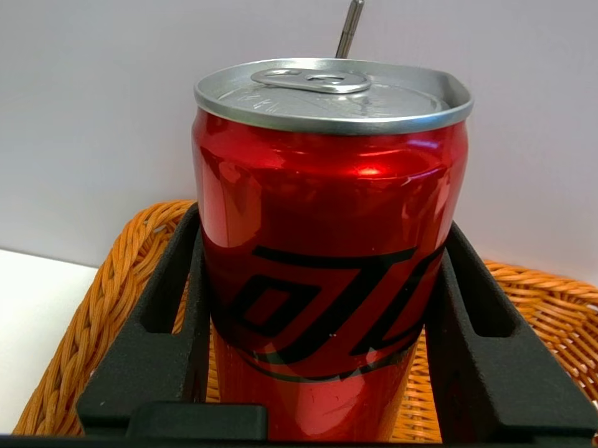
Question: What's the depth to the point at <111, 184>? (Unit: centimeters)
Answer: 22.8 cm

Question: Compared to the point at <58, 366>, how much farther from the lens is the point at <593, 136>? (Unit: centimeters)
Answer: 4.1 cm

Question: how far between the point at <58, 366> and the point at <479, 54>
(Unit: centimeters)
Answer: 21.0 cm

Question: How far into the scene is the point at <579, 186>, counting from the camera? (Unit: centimeters)
Answer: 21.5 cm

